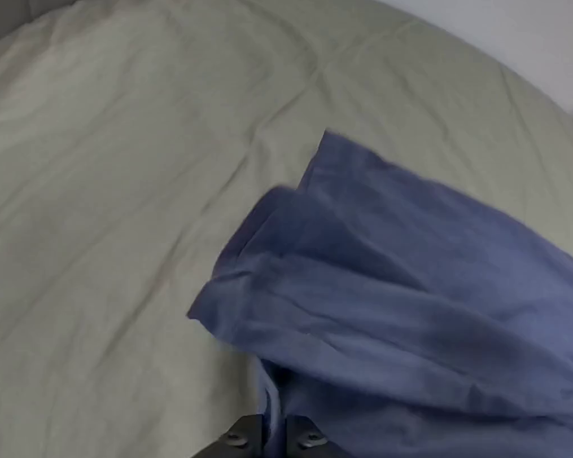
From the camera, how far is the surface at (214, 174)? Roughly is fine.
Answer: about 0.21 metres
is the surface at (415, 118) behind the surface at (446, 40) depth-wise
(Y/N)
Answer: N
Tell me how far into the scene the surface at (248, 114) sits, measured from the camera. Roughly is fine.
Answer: about 0.25 metres
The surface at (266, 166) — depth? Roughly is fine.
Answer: about 0.22 metres
